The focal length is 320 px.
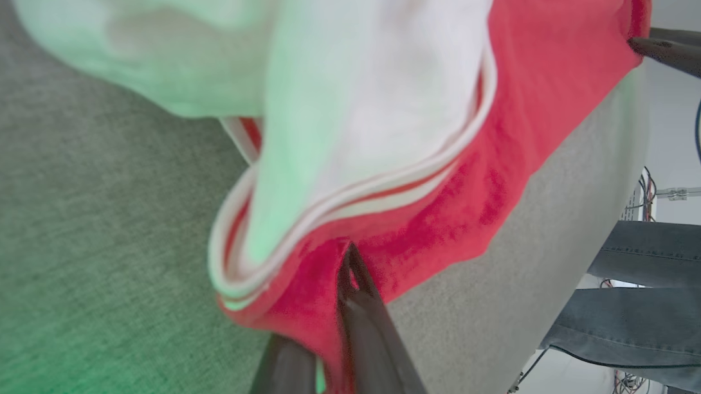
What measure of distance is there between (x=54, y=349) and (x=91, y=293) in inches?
0.57

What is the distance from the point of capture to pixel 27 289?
6.4 centimetres

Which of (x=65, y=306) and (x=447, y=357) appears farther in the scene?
(x=447, y=357)

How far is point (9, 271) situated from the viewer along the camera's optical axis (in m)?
0.062

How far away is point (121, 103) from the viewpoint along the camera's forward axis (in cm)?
7.4

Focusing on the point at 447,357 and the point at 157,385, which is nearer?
the point at 157,385

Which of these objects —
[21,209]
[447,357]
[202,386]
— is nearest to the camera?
[21,209]

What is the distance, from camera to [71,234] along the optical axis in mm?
69

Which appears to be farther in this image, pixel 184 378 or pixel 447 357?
pixel 447 357

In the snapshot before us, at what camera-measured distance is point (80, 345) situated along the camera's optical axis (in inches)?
2.72

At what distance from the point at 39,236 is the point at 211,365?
0.175ft

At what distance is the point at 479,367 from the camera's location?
0.175 m

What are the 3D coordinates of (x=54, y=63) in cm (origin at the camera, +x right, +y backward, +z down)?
(-6.8, -6.7, -3.1)

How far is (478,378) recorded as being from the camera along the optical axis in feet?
0.578

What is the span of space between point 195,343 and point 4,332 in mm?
41

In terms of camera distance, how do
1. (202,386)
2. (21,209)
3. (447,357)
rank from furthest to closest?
1. (447,357)
2. (202,386)
3. (21,209)

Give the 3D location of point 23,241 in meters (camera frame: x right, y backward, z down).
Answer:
(-0.073, -0.064, 0.010)

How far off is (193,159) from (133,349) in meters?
0.051

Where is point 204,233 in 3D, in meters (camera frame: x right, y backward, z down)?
(-0.040, -0.084, 0.010)

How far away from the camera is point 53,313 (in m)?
0.066

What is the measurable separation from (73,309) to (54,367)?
14 millimetres

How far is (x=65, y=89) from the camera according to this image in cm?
6.8
